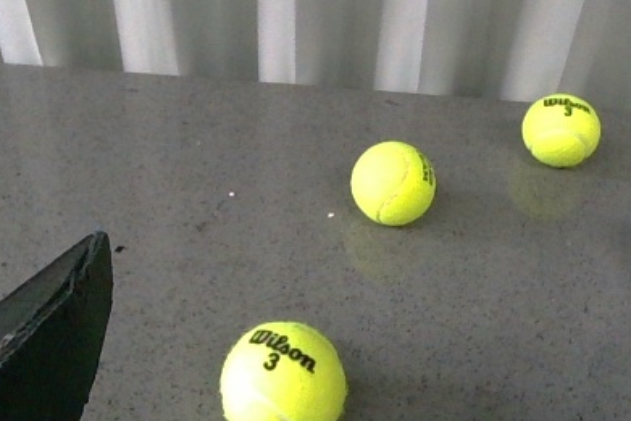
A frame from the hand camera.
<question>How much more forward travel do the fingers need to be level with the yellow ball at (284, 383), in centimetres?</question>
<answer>13.6 centimetres from the fingertips.</answer>
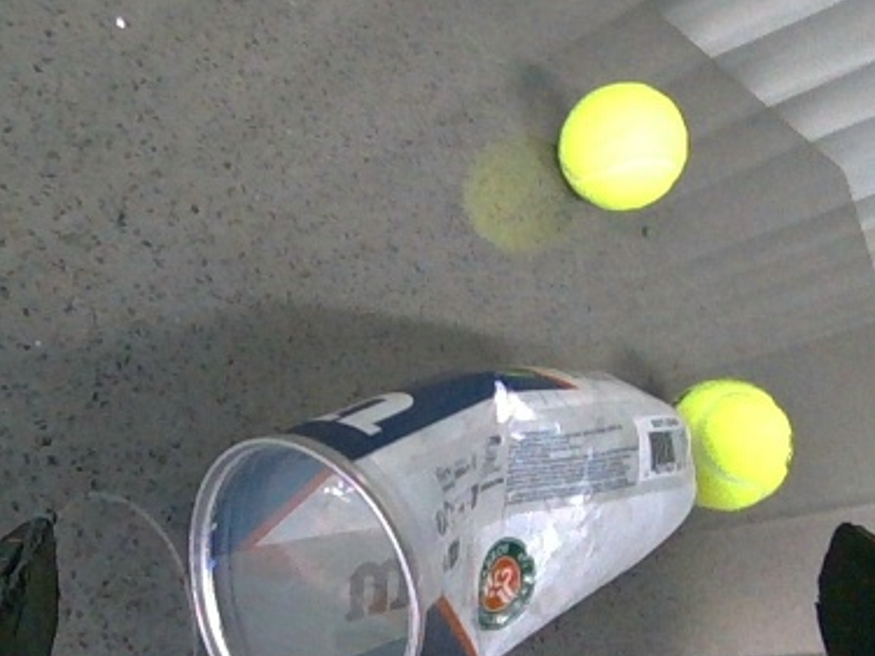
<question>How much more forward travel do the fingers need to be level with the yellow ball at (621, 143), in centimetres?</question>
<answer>39.9 centimetres from the fingertips.</answer>
